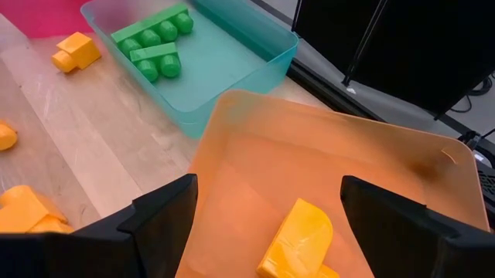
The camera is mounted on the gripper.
The yellow block at 298,239 is fixed. To meet it, should the tray at 247,154 go farther from the camera or closer to the camera? Reply with one of those two words.
Answer:
Closer
Should the yellow block at 298,239 go down or up in the frame in order to reach the tray at 247,154?
Answer:
Up
Which way — left or right — should the gripper slide to avoid the yellow block at 298,239?
Answer:
Left
Which way should the gripper move sideways to get away from the tray at 247,154, left or right?
Answer:
Right
